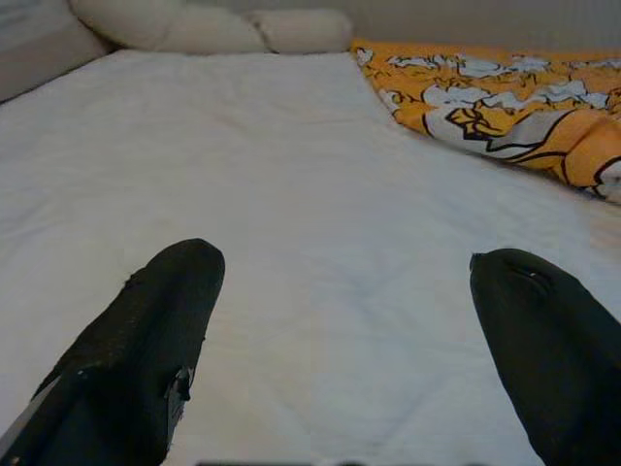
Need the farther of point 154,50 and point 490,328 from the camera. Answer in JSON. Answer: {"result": "point 154,50"}
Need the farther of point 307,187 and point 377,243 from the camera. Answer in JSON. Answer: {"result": "point 307,187"}
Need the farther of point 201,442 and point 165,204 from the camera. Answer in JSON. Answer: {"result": "point 165,204"}
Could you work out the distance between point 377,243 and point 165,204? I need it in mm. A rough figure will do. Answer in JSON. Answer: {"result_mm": 246}
